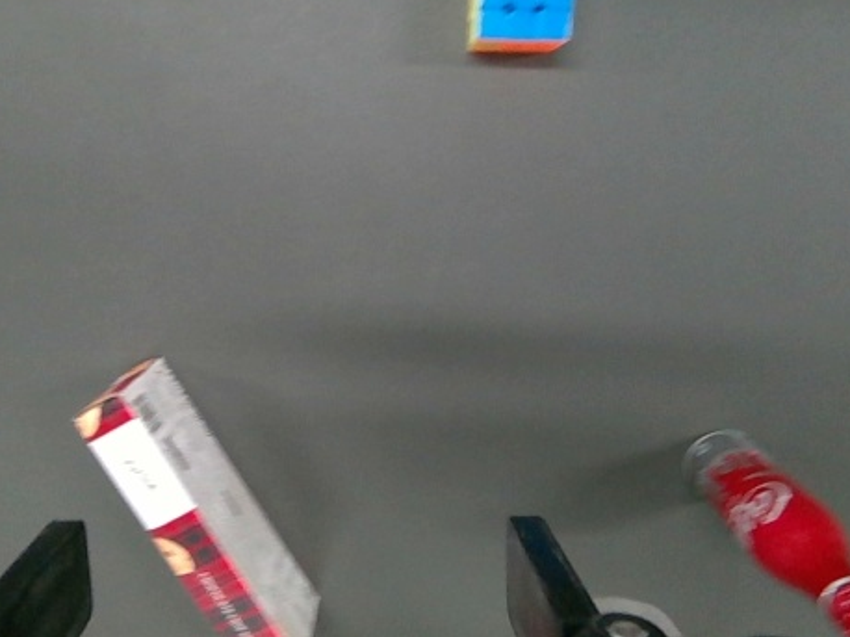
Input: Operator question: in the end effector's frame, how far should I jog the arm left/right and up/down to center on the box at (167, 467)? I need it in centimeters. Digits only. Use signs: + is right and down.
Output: [-10.5, 11.8]
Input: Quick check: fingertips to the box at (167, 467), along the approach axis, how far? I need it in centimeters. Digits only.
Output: 30.4
